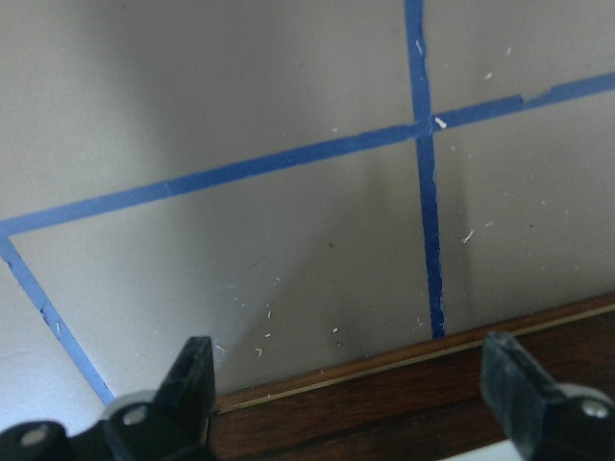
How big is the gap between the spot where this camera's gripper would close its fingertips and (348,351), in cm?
16.9

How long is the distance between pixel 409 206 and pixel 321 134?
0.231 feet

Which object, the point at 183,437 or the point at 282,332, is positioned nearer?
the point at 183,437

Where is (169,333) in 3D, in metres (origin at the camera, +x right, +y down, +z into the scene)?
(-0.095, 0.068, 0.294)

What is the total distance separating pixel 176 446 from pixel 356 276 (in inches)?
8.46

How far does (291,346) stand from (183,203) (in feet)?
0.420

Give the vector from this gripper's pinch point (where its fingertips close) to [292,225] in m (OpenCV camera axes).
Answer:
(-0.025, -0.041, 0.105)

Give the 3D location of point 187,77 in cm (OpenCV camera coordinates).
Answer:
(-6.1, -7.3, 21.7)

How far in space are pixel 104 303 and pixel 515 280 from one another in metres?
0.268

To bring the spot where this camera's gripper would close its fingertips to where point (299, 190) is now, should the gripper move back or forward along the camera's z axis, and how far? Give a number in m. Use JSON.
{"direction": "forward", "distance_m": 0.094}

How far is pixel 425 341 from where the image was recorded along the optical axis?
1.060 feet

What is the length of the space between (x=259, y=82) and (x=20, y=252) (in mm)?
166

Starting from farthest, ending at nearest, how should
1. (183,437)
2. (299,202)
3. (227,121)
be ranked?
(299,202)
(227,121)
(183,437)

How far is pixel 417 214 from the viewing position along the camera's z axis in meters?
0.270

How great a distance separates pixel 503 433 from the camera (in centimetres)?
25.7

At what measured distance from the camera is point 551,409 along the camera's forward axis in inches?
3.88

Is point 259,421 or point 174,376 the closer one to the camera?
point 174,376

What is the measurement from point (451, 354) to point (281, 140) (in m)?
0.189

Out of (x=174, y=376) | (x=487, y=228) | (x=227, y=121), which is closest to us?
(x=174, y=376)

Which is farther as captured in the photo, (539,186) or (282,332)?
(282,332)

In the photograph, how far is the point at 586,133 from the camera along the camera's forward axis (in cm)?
25.6

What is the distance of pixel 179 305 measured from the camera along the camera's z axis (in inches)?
11.17

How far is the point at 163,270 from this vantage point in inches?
10.61

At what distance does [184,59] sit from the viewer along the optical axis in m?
0.212

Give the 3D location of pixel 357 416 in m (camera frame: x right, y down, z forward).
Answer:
(0.027, 0.120, 0.287)

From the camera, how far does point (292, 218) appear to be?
0.859 ft

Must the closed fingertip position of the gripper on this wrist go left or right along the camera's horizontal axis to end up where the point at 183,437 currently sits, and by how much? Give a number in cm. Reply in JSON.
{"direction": "left", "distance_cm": 3.6}
